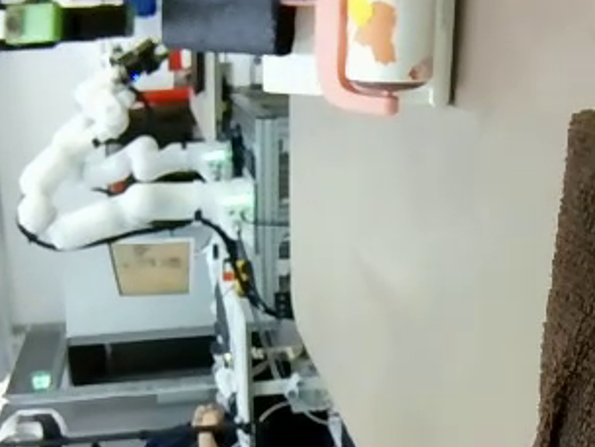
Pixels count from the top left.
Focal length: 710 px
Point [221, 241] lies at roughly 2.66 m from the camera.
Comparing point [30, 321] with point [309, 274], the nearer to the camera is point [309, 274].
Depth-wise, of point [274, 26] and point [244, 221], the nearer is point [274, 26].
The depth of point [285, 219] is 2.18 m.
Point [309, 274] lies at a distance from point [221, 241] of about 1.90 m.
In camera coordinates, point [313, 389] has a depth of 2.42 m.
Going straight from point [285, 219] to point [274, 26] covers 1.79 m.
